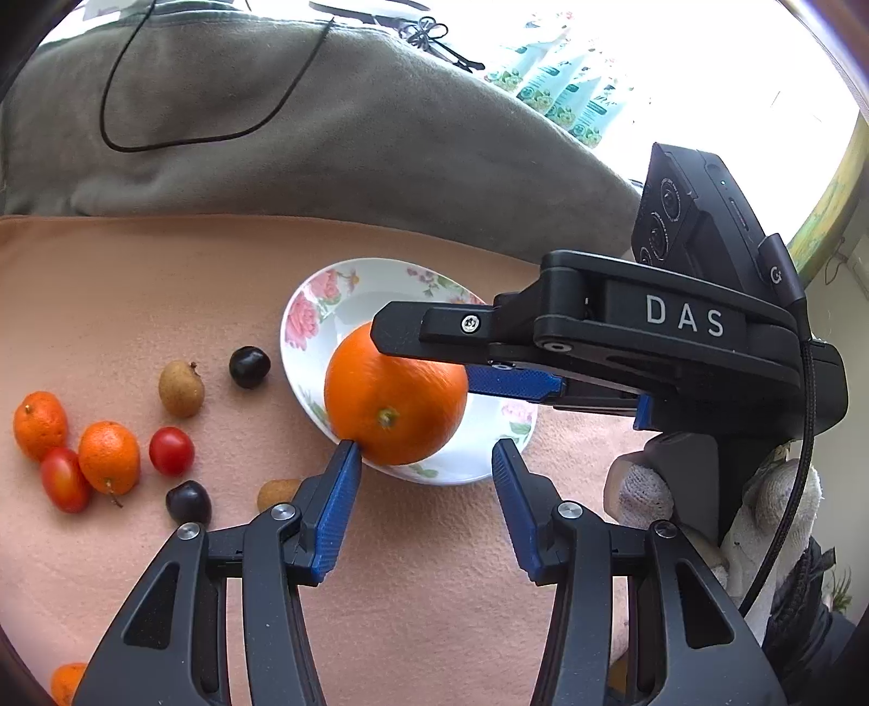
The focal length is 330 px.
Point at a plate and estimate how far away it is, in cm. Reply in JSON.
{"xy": [321, 310], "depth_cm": 21.1}
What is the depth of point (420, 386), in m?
0.117
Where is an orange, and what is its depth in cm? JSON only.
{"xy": [395, 398], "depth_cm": 11.5}
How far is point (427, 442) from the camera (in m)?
0.121
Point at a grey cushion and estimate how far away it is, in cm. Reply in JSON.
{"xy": [326, 125], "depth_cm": 19.7}
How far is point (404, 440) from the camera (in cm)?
11.7
